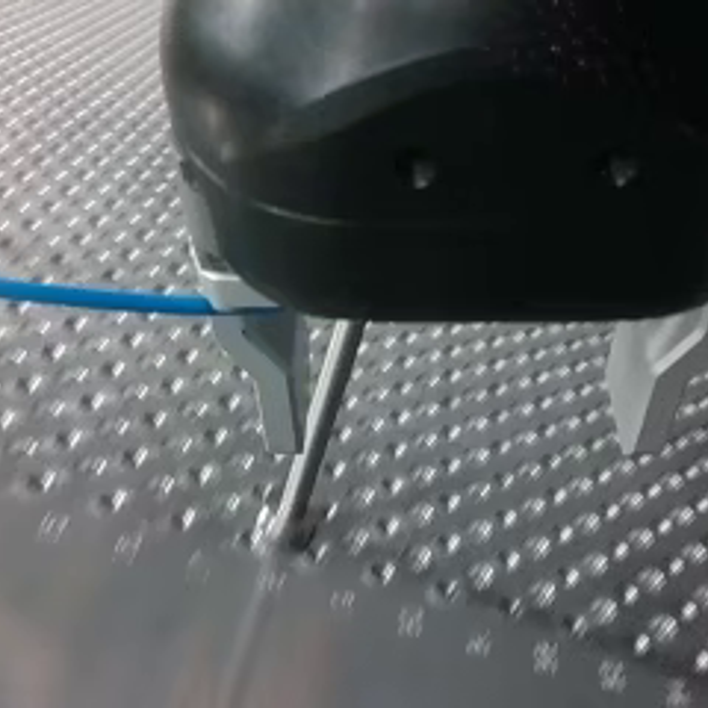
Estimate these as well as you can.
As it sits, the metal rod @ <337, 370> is 0.07 m tall.
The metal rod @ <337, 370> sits 0.23 m from the camera.
